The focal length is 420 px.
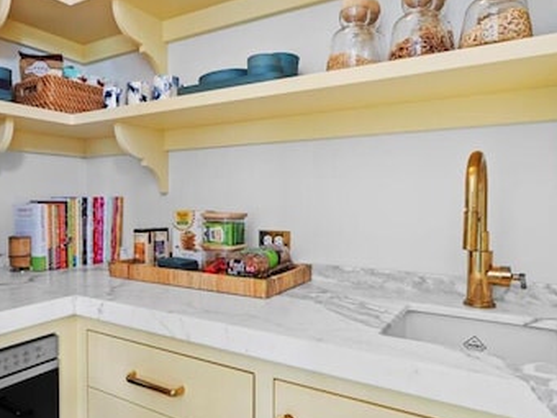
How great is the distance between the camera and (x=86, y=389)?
113 cm

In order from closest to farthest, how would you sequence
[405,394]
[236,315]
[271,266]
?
1. [405,394]
2. [236,315]
3. [271,266]

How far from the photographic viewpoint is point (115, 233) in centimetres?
176

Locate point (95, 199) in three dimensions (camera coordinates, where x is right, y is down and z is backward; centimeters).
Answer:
(-79, -4, -172)

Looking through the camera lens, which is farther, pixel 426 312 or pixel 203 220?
pixel 203 220

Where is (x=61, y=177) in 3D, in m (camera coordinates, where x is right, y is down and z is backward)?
(-1.00, -0.14, -1.81)

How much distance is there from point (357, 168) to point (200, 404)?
2.70ft

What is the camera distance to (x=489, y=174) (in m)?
1.23

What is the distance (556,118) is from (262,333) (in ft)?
2.95

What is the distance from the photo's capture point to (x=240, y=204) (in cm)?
157

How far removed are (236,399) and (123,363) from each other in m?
0.34

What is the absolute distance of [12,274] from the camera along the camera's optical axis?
4.70 feet

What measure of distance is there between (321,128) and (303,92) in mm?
293

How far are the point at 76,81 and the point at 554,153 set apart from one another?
1.52 metres

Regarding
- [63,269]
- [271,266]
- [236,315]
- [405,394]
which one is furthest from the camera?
[63,269]

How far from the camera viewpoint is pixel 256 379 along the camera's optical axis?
0.89 meters

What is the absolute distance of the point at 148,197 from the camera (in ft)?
5.77

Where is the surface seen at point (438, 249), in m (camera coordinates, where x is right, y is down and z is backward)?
(0.44, 0.11, -1.28)

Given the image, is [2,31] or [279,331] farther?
[2,31]

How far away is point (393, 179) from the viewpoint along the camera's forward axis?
4.36 ft

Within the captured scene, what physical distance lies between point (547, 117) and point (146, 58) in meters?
1.39

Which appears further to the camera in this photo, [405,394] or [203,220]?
[203,220]

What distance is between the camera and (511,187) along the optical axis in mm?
1209
